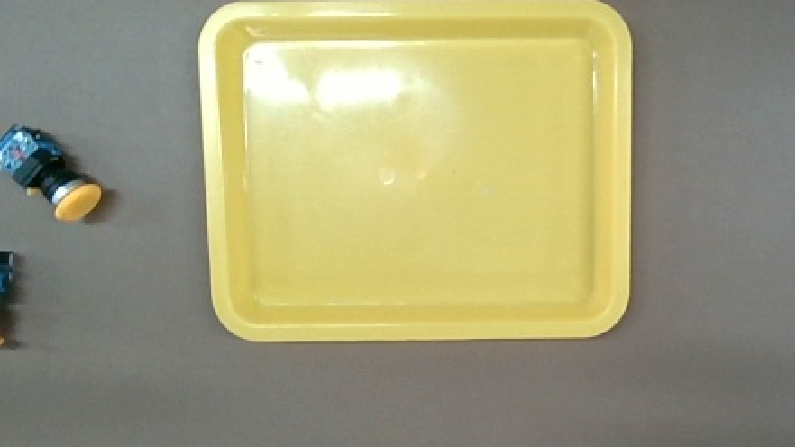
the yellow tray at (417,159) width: 332 mm
